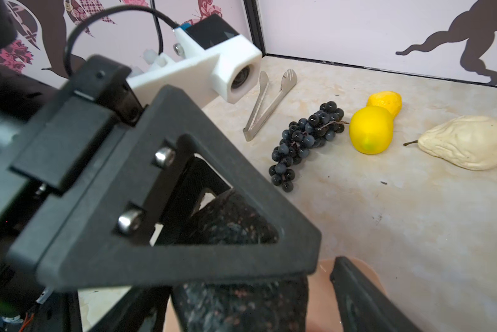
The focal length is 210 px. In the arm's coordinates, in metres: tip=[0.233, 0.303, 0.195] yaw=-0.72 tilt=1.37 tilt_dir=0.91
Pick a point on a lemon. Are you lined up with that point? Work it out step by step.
Lemon: at (371, 124)
Going straight down, the gripper lands at: (248, 269)
Offset right in the image ~ 0.160 m
Offset up in the image ~ 0.223 m
Image right, in the arm's axes = (cos(yaw), sin(yaw)) = (cos(-0.72), sin(-0.72)) = (0.752, -0.659)
Image up, in the arm's axes = (-sin(yaw), cos(yaw)) = (0.659, 0.752)
Move = offset right * image right + offset up * image up = 0.160 * (0.752, -0.659) + 0.223 * (0.659, 0.752) = (0.267, 0.062) m
New position = tip + move = (0.233, 0.303) + (0.267, 0.062) = (0.500, 0.365) m
Distance to move = sqrt(0.267**2 + 0.062**2) = 0.274 m
Lined up (within 0.02 m)? 0.274 >= 0.02, so no
